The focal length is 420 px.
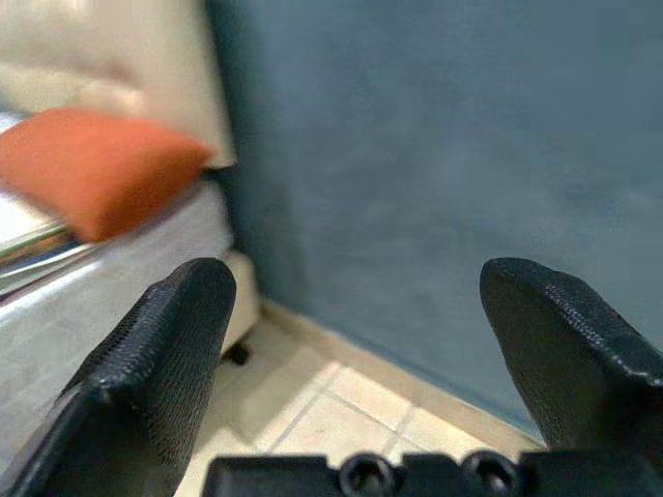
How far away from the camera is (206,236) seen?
2.720ft

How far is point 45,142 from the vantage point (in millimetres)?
783

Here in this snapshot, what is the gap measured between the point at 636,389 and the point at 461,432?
92.2 cm

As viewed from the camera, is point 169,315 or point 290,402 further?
point 290,402

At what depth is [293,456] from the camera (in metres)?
0.056

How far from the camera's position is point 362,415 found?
907 millimetres

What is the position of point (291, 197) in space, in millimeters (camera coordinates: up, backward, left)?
(91, -824, 74)

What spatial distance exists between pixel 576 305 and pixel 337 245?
2.438ft

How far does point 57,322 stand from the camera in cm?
62.6

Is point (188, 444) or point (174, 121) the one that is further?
point (174, 121)

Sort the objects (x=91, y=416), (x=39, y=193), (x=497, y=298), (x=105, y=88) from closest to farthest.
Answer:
(x=91, y=416) → (x=497, y=298) → (x=39, y=193) → (x=105, y=88)

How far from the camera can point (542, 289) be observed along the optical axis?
7.8 centimetres

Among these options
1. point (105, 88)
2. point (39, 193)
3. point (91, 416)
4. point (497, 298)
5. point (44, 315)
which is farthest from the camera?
point (105, 88)

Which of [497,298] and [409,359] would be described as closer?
[497,298]

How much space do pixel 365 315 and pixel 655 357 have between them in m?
0.822

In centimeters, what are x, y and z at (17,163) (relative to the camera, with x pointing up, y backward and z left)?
(15.2, -78.5, 58.6)

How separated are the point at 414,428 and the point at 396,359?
148mm

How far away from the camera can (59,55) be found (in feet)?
2.929

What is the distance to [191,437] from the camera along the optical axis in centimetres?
7.4

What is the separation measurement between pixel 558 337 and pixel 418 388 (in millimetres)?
872

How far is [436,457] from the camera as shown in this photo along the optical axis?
57 millimetres

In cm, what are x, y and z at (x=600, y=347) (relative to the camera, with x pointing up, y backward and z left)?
(-1.6, -6.3, -4.1)
